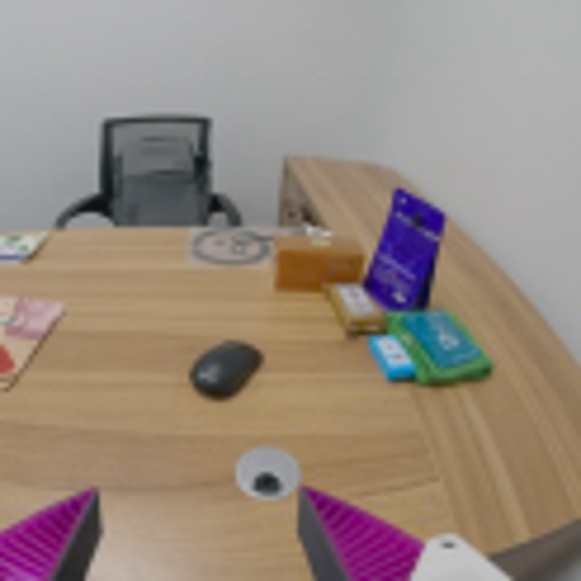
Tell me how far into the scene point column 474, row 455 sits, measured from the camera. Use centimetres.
46.2
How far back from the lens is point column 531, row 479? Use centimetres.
43.4
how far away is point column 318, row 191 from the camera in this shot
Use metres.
1.226
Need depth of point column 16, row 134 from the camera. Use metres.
1.604
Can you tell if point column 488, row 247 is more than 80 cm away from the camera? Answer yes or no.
yes
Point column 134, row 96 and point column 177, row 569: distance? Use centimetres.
189.2
